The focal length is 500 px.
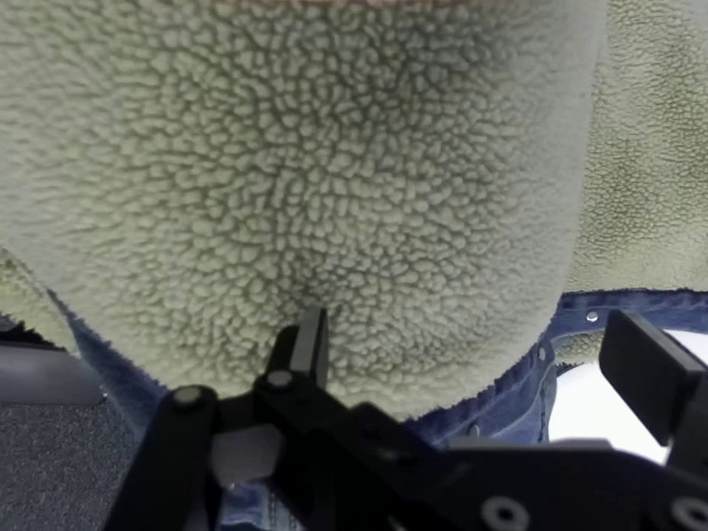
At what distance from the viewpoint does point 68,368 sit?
21.16 inches

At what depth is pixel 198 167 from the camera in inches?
5.92

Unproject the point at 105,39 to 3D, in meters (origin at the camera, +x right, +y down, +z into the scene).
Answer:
(-0.069, -0.063, 0.143)

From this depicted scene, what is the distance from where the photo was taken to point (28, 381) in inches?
21.44

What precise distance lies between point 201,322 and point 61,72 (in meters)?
0.084

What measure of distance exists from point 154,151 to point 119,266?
41 mm

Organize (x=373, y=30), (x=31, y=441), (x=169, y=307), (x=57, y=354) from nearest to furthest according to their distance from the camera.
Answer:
(x=373, y=30), (x=169, y=307), (x=57, y=354), (x=31, y=441)

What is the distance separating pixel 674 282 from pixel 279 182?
15.90 inches

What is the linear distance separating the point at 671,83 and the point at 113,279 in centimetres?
43.2

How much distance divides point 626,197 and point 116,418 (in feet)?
4.717

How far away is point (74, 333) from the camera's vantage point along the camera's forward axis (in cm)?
22.3

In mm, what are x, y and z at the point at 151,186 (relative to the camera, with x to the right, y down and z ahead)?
(-61, -24, 154)

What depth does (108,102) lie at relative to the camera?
148 mm

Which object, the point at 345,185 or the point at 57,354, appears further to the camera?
the point at 57,354

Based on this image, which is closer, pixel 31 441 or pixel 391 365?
pixel 391 365

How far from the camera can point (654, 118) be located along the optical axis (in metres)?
0.403

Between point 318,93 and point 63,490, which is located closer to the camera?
point 318,93

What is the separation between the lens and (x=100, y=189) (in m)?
0.158

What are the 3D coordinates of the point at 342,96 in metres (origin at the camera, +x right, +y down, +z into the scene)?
(-0.003, -0.048, 0.145)

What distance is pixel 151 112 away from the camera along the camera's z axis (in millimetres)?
146

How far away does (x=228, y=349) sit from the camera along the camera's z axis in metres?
0.163

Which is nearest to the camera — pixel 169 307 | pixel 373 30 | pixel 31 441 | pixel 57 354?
pixel 373 30

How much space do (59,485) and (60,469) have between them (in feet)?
0.212
